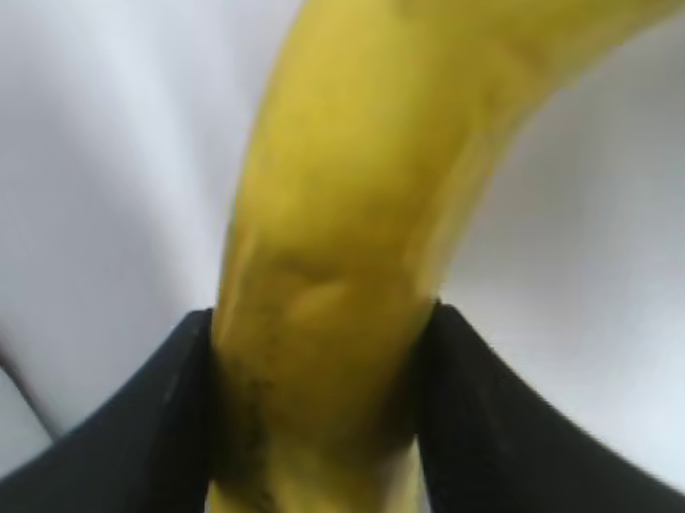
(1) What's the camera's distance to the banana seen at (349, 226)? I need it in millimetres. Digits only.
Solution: 83
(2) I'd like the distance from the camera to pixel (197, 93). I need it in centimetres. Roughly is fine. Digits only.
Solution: 16
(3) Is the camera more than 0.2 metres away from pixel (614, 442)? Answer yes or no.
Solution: No
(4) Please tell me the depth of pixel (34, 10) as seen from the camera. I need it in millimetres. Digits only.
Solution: 182
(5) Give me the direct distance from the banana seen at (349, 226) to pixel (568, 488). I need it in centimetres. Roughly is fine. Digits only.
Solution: 4
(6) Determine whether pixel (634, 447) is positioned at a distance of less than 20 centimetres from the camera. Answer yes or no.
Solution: Yes
